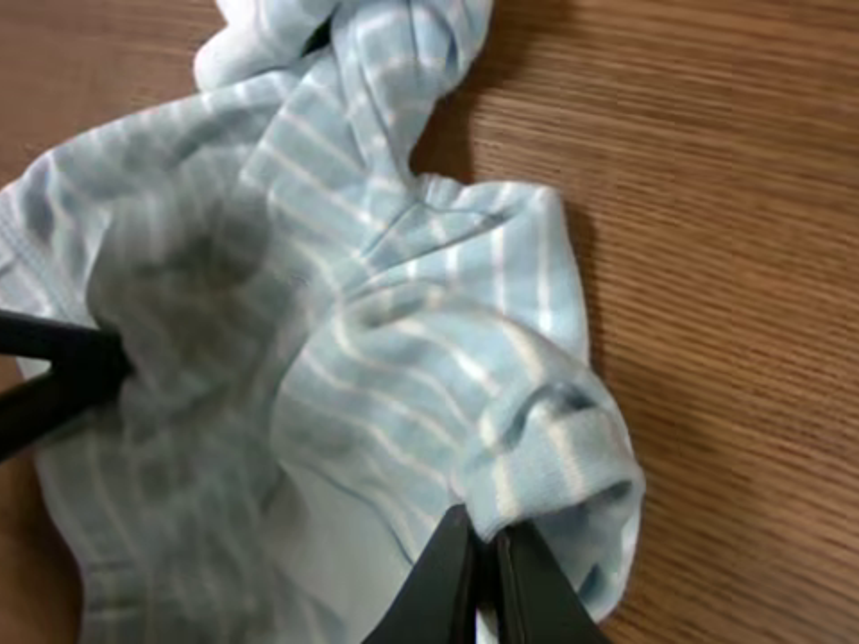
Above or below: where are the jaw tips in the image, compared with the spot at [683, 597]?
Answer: In the image, the jaw tips are above the spot at [683, 597].
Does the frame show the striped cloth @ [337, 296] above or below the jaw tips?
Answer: In the frame, the striped cloth @ [337, 296] is above the jaw tips.
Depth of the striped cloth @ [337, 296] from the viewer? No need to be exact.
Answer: It's about 14 centimeters away.
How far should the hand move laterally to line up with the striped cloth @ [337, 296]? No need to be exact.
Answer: Just about 4 centimeters to the left.
